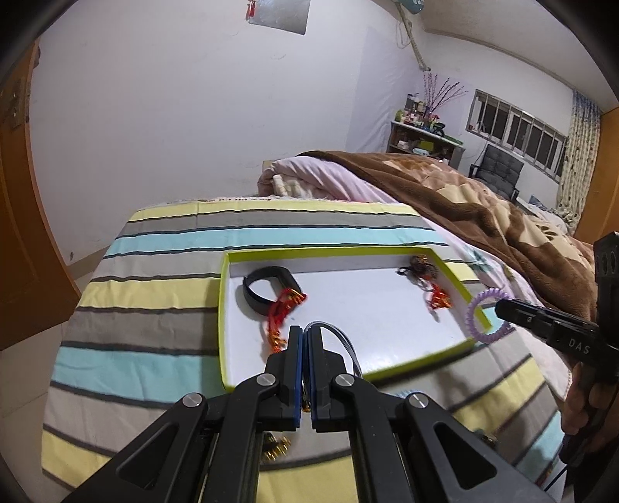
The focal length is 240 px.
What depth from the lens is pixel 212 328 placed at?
0.211 metres

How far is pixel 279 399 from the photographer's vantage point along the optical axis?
0.073 metres

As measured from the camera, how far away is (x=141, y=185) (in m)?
0.912

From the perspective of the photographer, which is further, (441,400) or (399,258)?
(399,258)

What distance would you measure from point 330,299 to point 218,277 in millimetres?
132

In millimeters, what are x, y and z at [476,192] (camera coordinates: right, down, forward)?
(682, -316, 743)

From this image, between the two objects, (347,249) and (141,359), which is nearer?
(141,359)

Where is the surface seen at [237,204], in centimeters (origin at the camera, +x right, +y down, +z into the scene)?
(-12.4, -11.8, 40.2)

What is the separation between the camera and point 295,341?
10.4cm

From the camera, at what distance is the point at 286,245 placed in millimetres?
330

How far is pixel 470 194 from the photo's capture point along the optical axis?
0.688 m

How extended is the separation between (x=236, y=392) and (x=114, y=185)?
4.070 ft

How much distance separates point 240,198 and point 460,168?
2.545 metres

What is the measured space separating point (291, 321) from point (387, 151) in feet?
8.335

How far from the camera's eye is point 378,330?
0.764 feet

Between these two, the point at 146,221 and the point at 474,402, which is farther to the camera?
the point at 146,221

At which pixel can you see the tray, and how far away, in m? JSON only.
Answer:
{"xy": [419, 362], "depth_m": 0.182}

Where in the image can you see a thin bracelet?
(342,340)

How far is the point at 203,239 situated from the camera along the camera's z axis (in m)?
0.316
